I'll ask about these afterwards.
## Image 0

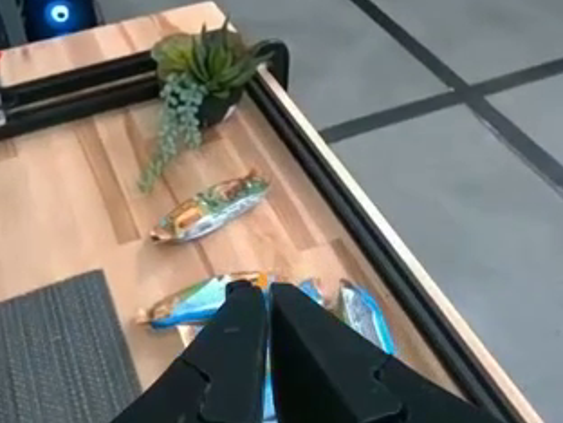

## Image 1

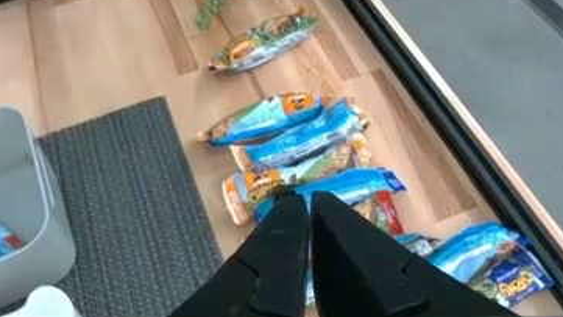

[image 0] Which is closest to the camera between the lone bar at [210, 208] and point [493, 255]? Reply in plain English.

The lone bar at [210, 208] sits closer.

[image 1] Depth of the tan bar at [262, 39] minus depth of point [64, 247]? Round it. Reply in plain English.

13 centimeters behind.

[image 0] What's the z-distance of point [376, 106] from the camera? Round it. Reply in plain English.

203 centimeters.

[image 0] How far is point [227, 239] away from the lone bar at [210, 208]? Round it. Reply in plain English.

Roughly 3 centimeters.

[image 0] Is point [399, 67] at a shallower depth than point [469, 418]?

no

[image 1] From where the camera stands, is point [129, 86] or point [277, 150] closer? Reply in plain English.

Pretty sure it's point [277, 150].

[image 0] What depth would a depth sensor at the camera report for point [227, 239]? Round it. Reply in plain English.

Close to 56 centimeters.

